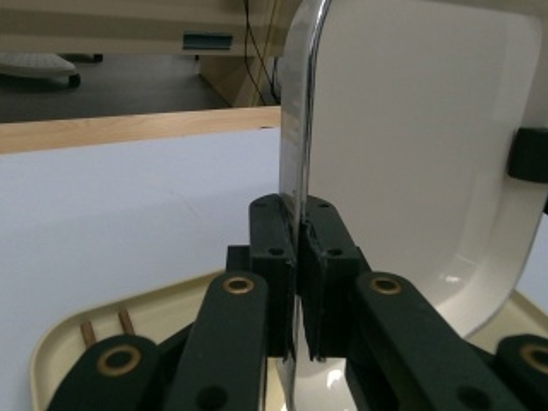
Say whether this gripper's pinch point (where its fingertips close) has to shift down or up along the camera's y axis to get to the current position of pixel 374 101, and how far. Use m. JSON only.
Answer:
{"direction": "up", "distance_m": 0.042}

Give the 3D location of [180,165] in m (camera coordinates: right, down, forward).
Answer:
(-0.101, -0.043, 0.395)

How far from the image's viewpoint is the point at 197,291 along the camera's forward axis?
0.273m

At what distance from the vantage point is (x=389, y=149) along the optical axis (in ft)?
0.469

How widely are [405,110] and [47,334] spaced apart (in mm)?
223

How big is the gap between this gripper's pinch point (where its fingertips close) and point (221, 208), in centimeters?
25.0

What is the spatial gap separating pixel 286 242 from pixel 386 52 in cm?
7.5

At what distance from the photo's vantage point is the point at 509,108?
0.549 feet

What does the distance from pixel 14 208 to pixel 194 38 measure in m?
1.331

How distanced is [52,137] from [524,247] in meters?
0.443

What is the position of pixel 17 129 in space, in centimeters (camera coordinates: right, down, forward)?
(-29.1, -8.7, 40.3)

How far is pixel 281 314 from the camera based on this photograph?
79 millimetres

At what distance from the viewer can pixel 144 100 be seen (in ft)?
5.701

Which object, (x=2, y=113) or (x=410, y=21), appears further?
(x=2, y=113)

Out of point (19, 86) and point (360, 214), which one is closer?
point (360, 214)

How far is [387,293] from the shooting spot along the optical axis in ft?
0.227

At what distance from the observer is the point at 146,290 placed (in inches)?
9.93

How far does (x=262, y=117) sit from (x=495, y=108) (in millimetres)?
423

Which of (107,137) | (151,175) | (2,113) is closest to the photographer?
(151,175)

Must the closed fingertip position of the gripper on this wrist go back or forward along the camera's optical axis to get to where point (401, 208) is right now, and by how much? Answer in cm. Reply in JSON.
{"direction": "forward", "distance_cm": 5.0}

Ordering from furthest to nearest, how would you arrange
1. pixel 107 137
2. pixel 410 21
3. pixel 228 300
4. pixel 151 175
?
pixel 107 137 → pixel 151 175 → pixel 410 21 → pixel 228 300

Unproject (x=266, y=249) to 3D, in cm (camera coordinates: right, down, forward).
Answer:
(-0.2, 0.9, 7.9)

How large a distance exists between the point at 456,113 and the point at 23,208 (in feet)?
1.045

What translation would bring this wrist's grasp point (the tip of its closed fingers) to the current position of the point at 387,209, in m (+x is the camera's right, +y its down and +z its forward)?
(0.045, -0.005, 0.045)

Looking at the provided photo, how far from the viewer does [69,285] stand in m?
0.253

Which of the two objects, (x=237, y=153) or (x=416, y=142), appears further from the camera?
(x=237, y=153)

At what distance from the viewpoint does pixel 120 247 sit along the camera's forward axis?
291mm
